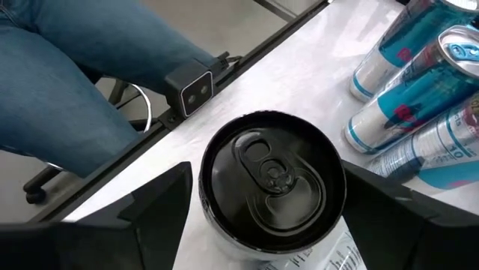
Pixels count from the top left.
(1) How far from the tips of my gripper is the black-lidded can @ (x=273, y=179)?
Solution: 19 mm
